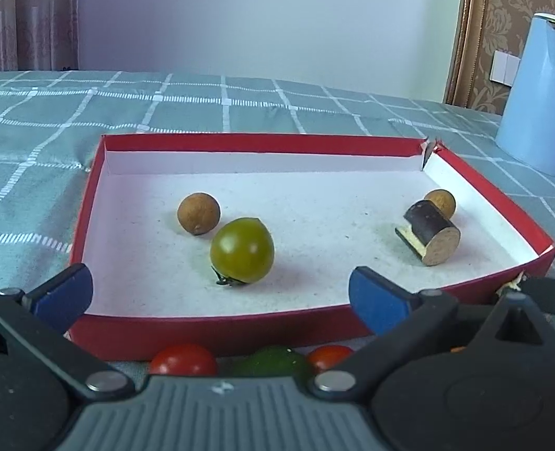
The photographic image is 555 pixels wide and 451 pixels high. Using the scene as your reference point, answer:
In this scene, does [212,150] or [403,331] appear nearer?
[403,331]

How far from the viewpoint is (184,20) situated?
1.060 m

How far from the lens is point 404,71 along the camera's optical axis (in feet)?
3.528

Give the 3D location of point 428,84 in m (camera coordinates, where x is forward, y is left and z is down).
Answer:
(1.081, -0.474, -0.413)

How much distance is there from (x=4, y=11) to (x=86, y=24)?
0.400 m

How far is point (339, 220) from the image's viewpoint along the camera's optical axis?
0.290 metres

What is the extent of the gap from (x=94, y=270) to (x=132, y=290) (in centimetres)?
2.8

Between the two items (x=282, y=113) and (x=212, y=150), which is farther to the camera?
(x=282, y=113)

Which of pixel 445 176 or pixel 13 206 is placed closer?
pixel 13 206

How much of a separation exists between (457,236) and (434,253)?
0.066 ft

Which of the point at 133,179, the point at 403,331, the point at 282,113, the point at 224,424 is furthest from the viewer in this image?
the point at 282,113

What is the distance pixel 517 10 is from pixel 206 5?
0.941m

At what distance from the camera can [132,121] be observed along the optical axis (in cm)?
39.6

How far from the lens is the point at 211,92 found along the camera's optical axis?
21.07 inches

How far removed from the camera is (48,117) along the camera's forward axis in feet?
1.231

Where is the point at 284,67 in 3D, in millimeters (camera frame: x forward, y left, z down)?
(1115, -28, -475)

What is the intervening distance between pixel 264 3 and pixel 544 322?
3.806 feet

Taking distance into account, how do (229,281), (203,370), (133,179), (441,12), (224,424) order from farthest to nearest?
(441,12) → (133,179) → (229,281) → (203,370) → (224,424)

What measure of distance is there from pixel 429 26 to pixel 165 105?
910mm

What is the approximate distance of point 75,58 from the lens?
1132mm

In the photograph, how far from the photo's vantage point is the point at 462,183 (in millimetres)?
342

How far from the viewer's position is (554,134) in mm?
465

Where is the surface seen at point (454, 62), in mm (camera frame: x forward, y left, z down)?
(933, -505, -427)
